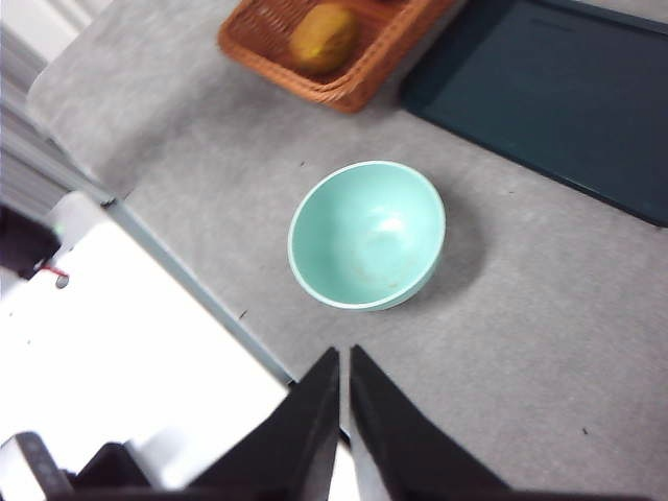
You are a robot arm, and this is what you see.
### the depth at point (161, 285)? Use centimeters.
approx. 45.7 cm

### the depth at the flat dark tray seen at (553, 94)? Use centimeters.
approx. 39.6 cm

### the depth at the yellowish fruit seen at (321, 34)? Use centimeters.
approx. 45.0 cm

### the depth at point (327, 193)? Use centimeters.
approx. 39.1 cm

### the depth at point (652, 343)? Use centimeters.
approx. 30.4 cm

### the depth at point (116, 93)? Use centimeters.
approx. 60.7 cm

